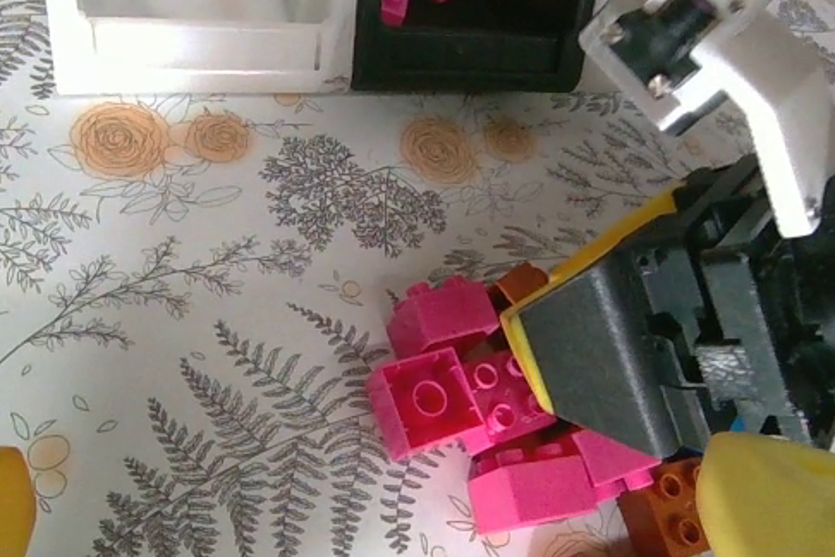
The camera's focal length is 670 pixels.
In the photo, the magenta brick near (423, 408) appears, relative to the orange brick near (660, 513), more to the left.
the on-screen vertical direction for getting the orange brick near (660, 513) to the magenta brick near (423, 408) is up
